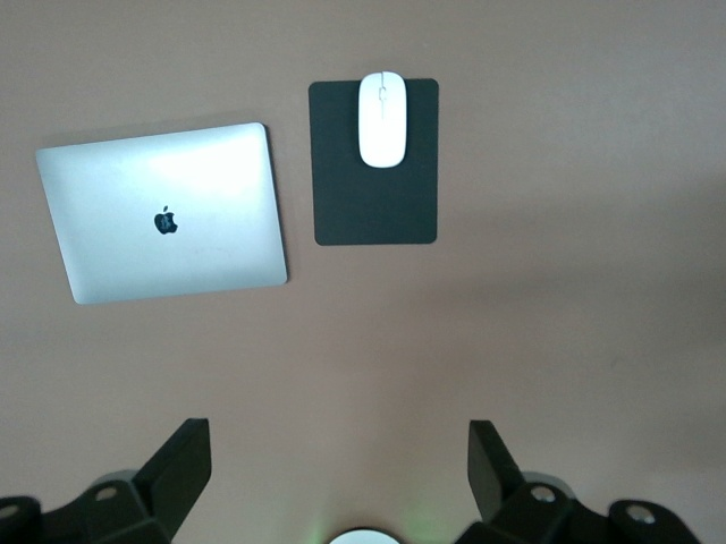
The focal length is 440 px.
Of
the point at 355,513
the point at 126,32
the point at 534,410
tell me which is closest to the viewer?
the point at 126,32

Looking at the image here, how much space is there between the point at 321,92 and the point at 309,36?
67 millimetres

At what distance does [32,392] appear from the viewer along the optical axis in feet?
2.146

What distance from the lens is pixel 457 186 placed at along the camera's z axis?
0.580m

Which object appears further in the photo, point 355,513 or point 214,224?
point 355,513

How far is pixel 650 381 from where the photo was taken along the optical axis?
25.15 inches

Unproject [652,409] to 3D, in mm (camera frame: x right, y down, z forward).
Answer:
(426, 198, 649)

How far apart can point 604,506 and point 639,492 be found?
0.058 meters

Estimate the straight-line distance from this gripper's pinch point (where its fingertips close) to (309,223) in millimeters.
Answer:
454

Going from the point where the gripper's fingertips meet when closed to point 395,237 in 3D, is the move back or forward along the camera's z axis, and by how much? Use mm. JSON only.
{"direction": "forward", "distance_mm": 431}

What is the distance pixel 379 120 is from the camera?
0.542m

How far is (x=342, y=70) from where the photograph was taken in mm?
549

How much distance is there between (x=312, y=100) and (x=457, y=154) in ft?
0.652

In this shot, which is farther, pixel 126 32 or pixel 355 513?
pixel 355 513

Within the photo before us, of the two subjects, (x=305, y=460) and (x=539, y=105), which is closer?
(x=539, y=105)

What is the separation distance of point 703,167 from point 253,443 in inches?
29.10

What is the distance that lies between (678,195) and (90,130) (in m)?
0.780

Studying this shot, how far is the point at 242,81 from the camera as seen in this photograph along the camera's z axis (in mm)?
553

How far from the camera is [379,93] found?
21.07 inches

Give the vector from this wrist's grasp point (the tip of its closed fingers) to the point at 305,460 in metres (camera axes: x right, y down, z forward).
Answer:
(-0.084, 0.221, 0.511)

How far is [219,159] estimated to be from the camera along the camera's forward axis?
0.565 metres

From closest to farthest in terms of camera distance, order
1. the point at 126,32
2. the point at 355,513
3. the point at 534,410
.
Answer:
the point at 126,32
the point at 534,410
the point at 355,513

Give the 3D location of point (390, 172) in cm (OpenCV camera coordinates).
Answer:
(3.2, -13.6, 57.6)

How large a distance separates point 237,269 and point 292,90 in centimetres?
24.5

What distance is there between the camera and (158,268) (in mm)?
602

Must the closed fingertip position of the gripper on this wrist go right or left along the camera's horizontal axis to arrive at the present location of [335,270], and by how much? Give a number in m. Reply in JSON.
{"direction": "left", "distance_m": 0.033}

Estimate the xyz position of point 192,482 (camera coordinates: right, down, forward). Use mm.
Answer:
(-54, 64, 136)
